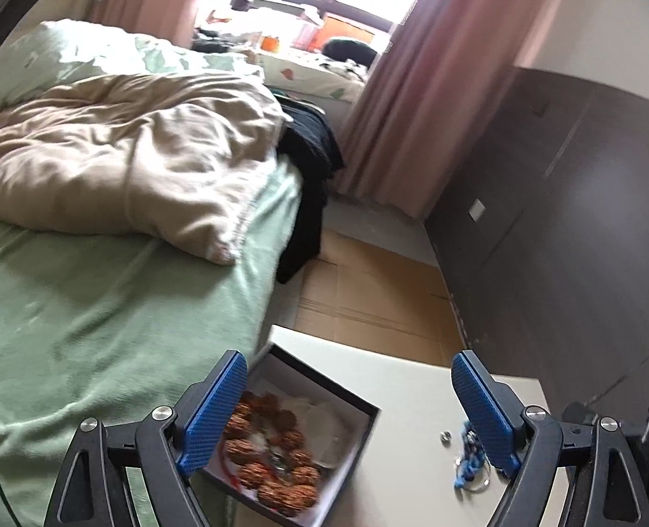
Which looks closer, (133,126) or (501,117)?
(133,126)

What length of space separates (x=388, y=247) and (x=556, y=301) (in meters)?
0.846

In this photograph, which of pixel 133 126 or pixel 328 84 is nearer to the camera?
pixel 133 126

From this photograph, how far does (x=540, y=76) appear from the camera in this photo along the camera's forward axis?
86.5cm

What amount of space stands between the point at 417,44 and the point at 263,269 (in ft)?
4.376

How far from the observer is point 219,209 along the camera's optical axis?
0.351 m

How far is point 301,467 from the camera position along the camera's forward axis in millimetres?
175

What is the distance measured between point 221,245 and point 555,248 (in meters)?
0.957

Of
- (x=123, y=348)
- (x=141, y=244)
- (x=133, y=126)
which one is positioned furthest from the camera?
(x=133, y=126)

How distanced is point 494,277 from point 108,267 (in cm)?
117.4

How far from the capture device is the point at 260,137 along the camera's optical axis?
1.822 ft

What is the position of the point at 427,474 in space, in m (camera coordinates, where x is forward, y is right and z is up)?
(0.220, 0.099, -0.211)

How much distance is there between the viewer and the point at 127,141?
36.3cm

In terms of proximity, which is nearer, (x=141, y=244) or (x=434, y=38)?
(x=141, y=244)

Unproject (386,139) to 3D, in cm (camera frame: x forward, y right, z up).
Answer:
(136.8, 30.9, 63.7)

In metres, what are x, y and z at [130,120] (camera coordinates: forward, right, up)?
(0.470, -0.428, 0.312)

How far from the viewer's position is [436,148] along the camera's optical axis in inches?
54.09

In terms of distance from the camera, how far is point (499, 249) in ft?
3.326

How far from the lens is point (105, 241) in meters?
0.291

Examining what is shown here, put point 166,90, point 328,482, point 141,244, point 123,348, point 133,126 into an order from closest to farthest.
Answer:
point 328,482 < point 123,348 < point 141,244 < point 133,126 < point 166,90

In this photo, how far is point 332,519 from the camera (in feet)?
0.552

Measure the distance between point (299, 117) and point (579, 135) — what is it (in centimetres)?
101.9

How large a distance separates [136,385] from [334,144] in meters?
1.080
